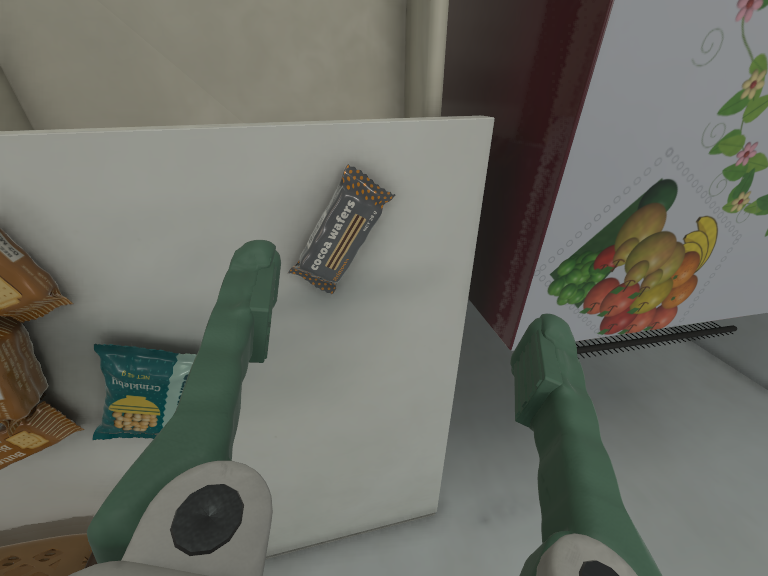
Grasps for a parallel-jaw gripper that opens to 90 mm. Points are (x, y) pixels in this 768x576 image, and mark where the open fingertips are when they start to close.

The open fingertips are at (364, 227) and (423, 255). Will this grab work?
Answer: No

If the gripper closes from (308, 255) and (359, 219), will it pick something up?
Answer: No

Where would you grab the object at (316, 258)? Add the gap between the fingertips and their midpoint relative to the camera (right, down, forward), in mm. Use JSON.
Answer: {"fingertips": [[305, 215], [366, 247]], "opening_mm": 63, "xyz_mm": [-42, -51, 297]}

